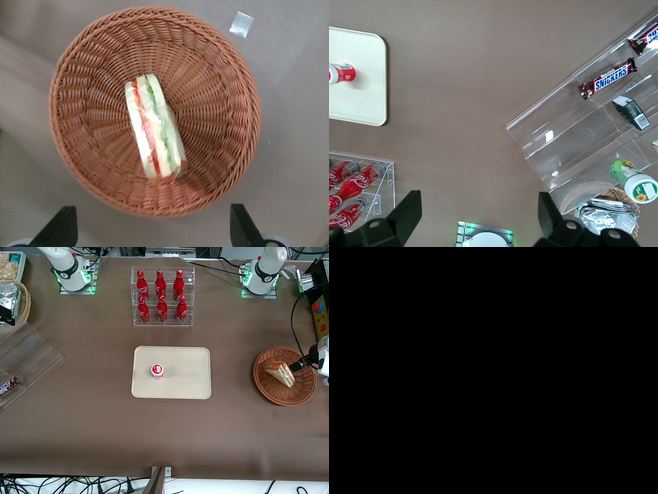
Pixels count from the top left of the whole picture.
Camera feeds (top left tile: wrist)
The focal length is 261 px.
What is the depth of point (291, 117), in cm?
38.5
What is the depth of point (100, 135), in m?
0.416
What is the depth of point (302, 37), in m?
0.362
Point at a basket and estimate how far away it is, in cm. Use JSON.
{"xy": [88, 75], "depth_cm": 39.3}
